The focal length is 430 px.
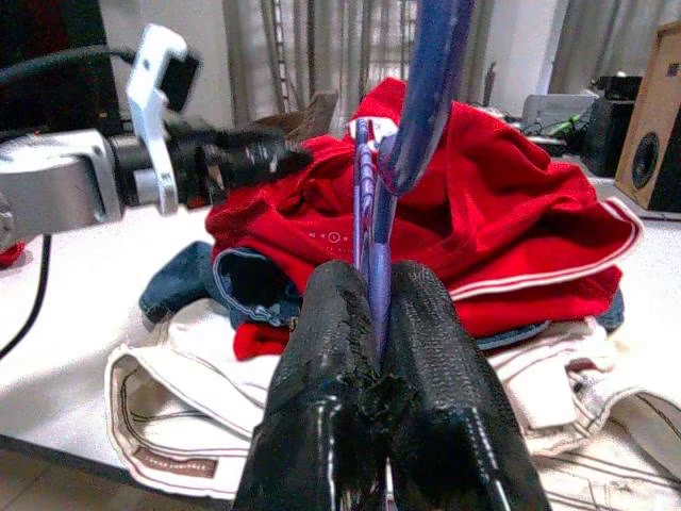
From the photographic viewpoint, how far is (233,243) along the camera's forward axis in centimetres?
31.3

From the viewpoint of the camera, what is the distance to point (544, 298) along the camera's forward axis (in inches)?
10.65

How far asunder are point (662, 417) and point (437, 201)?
180mm

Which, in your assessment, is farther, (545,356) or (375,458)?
(545,356)

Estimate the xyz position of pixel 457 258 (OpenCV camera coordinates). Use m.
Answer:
(0.076, 0.004, 0.278)

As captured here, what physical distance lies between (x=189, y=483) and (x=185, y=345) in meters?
0.098

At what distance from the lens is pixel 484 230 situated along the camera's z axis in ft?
0.933

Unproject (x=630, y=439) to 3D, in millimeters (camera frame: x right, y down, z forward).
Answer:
(179, 115, 266)

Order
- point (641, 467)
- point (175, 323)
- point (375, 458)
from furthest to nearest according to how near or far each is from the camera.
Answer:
1. point (175, 323)
2. point (641, 467)
3. point (375, 458)

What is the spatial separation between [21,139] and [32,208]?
0.045 metres

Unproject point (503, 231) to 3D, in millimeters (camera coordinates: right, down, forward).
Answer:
(107, -13, 280)

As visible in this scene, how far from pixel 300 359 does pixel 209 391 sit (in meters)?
0.231

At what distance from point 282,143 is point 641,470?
12.30 inches

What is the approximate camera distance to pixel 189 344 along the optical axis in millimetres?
321

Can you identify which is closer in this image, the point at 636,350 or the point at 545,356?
the point at 545,356

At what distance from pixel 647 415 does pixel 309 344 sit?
0.267 metres

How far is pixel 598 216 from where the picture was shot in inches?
10.89

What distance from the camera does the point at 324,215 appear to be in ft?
1.094

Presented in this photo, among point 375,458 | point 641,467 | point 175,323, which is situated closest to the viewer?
point 375,458

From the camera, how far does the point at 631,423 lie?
254 mm

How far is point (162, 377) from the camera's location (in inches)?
10.96

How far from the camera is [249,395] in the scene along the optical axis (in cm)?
26.0

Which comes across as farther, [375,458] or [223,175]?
[223,175]
